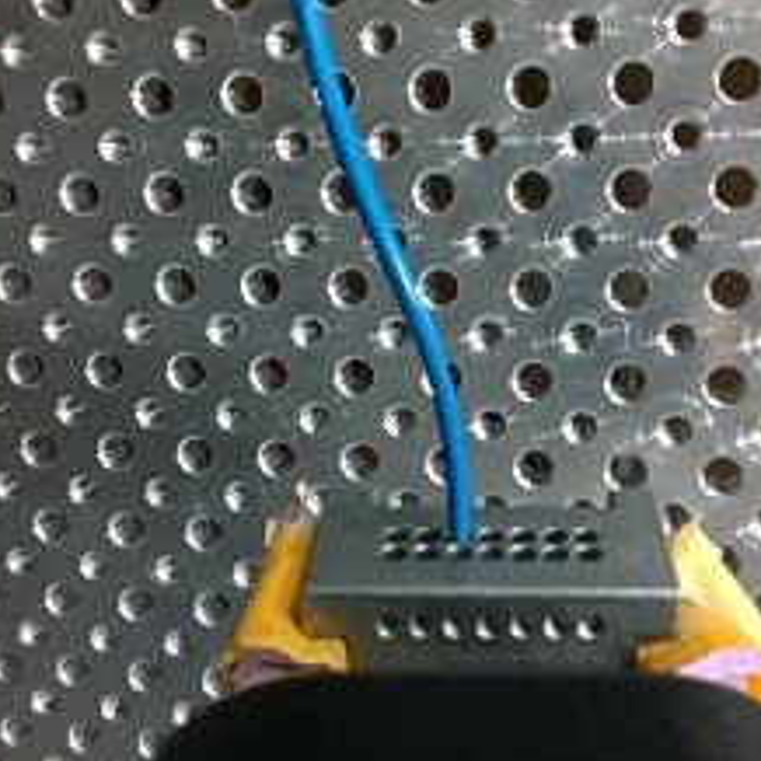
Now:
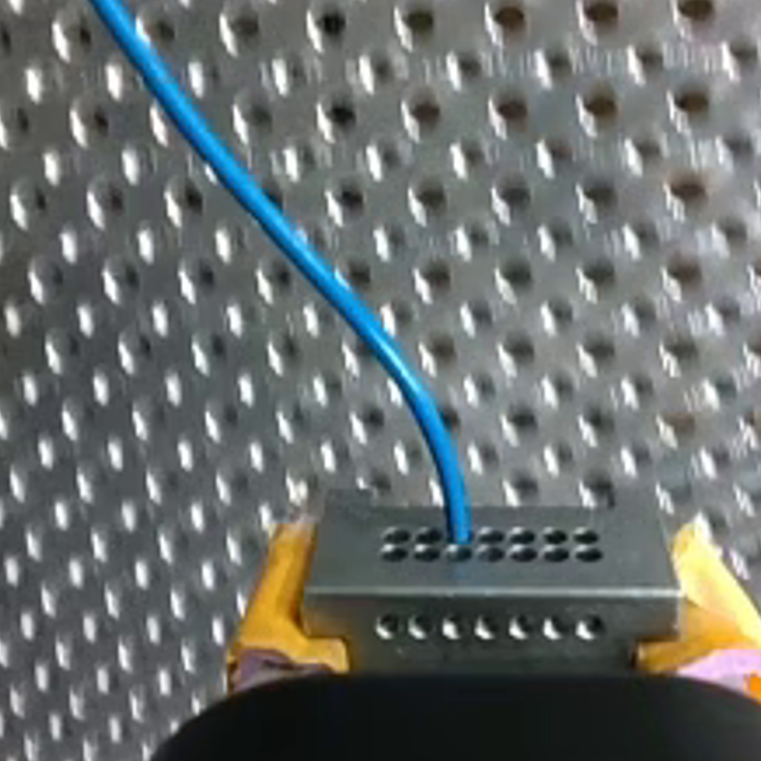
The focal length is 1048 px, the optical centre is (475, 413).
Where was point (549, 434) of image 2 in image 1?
out of view
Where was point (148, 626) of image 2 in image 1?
out of view
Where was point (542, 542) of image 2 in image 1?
on the gripper
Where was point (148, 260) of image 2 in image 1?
hidden
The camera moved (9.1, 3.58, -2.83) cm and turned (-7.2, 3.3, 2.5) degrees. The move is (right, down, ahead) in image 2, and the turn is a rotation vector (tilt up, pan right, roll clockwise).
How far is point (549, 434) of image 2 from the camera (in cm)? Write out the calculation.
Match in image 1: out of view, so can't triangulate
Depth ≈ 27.2 cm
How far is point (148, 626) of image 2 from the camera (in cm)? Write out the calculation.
Match in image 1: out of view, so can't triangulate
Depth ≈ 31.6 cm
